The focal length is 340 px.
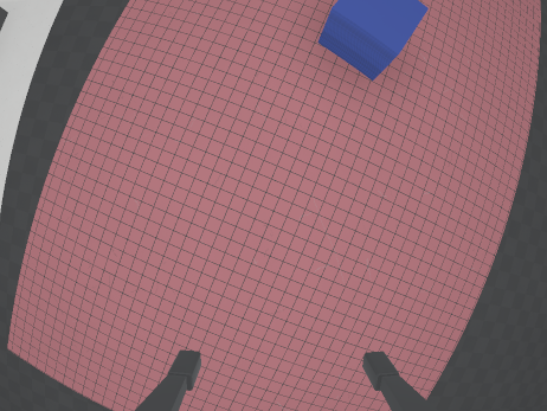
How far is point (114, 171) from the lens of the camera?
20.3 centimetres

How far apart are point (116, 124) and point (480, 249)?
0.272m

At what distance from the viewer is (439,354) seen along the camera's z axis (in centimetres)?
21.8

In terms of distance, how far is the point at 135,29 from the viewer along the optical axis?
0.666ft

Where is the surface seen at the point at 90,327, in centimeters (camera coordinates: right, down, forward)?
(-12.8, 8.5, 20.2)

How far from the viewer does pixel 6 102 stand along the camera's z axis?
101.6cm

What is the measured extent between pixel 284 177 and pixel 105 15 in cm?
17.9

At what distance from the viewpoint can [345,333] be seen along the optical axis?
213 mm

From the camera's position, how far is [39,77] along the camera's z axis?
199mm

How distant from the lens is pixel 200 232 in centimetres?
20.7

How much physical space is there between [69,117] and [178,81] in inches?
3.25

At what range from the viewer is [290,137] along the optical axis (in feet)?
0.688

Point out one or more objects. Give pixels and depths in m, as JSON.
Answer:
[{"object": "block", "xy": [371, 23], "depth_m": 0.167}]

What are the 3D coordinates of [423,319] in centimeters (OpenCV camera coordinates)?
(10.8, 8.0, 21.6)
